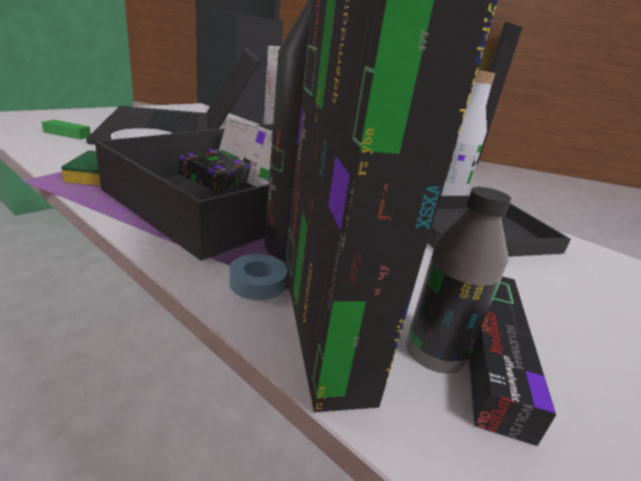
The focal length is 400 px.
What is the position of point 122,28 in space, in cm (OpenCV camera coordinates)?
(-86.2, -92.3, 172.3)

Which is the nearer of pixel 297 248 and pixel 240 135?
pixel 297 248

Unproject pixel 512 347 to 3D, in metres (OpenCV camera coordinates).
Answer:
(0.166, 0.093, 0.343)

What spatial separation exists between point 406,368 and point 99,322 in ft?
3.748

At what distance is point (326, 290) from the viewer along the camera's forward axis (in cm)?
27.2

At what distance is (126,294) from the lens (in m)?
1.339

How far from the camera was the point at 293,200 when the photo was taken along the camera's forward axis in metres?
0.421

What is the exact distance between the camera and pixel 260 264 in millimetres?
449

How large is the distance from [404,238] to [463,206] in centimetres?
53.5

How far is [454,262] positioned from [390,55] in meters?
0.178

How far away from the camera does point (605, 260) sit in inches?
24.28

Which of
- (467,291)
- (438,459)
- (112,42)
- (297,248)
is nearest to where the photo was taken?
(438,459)

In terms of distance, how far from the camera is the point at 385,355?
28.5cm

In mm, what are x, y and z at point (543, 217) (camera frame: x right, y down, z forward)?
(1421, -144, 2521)

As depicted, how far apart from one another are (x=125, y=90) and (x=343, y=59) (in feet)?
6.318

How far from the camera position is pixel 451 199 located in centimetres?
71.0

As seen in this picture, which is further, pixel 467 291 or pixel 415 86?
pixel 467 291

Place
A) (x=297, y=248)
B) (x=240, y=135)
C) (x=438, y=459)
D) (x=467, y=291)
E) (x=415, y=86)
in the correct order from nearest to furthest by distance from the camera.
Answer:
1. (x=415, y=86)
2. (x=438, y=459)
3. (x=467, y=291)
4. (x=297, y=248)
5. (x=240, y=135)

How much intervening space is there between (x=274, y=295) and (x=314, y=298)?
0.124 m

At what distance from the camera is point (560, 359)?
1.295 ft

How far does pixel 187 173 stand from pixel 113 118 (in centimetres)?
49.3

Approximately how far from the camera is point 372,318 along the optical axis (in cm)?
26.5

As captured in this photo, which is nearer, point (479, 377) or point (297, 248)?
point (479, 377)
